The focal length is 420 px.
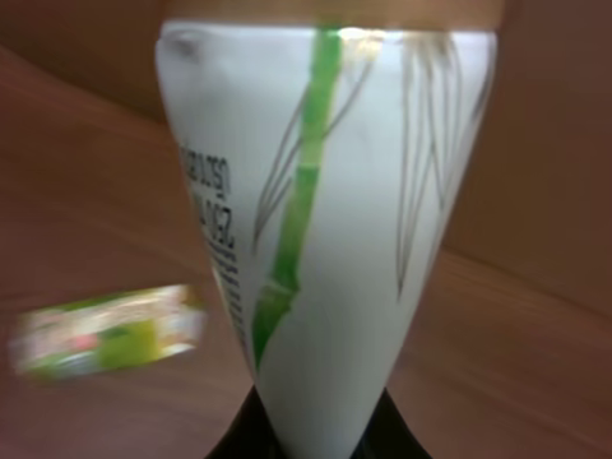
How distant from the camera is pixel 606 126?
1.139 ft

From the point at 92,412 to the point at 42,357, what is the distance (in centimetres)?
6.8

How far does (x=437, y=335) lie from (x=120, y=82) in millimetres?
504

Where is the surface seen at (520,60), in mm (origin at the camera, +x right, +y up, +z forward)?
(176, 139, 332)

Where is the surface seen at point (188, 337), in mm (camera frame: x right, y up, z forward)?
(-116, -107, 412)

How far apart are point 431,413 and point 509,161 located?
0.886ft

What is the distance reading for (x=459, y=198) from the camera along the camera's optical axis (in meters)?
0.474

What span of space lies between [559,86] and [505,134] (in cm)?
6.4

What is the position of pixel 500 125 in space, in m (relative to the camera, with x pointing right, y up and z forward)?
(0.184, 0.098, 0.383)

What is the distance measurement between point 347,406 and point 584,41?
356mm

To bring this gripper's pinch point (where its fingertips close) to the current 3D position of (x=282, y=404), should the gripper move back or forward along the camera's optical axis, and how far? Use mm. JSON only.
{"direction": "back", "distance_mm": 28}

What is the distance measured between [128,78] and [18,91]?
0.136m

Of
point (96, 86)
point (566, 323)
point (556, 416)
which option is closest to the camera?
point (556, 416)

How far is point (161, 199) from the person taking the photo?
1.590 feet

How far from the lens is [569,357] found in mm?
484

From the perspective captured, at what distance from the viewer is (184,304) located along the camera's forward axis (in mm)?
405

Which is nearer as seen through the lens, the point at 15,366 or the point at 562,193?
the point at 15,366

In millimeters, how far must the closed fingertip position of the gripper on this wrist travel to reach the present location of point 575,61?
347

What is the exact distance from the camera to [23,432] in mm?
351

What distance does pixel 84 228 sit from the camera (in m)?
0.449

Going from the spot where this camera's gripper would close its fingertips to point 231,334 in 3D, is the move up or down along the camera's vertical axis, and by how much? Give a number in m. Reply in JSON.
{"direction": "down", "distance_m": 0.073}

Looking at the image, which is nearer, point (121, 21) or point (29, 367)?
point (29, 367)

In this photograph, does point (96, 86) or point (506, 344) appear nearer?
point (506, 344)

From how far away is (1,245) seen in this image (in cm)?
42.3

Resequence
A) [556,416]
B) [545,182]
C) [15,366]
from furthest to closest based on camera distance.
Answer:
1. [556,416]
2. [545,182]
3. [15,366]

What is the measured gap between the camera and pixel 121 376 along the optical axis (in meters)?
0.386

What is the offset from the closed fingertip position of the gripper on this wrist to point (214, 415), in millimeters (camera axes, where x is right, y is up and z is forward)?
(-87, -137, 289)
